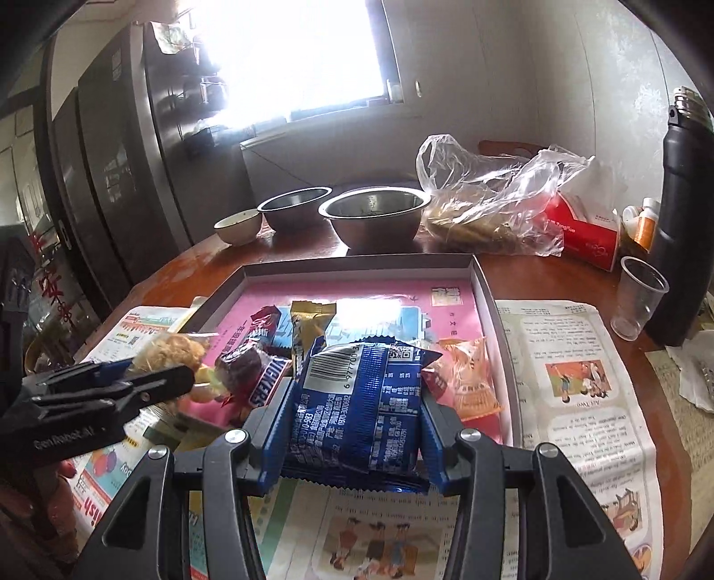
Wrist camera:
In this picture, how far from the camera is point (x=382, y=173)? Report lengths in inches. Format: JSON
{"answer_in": 47.4}
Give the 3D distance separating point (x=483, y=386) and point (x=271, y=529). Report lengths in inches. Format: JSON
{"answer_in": 6.5}
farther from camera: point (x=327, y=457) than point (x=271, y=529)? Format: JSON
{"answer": false}
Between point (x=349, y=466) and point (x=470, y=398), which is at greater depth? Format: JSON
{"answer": "point (x=470, y=398)"}
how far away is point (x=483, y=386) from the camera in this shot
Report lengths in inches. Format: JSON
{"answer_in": 6.2}
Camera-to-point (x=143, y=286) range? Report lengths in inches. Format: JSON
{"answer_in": 19.5}
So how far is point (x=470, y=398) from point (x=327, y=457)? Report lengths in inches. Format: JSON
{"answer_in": 4.0}
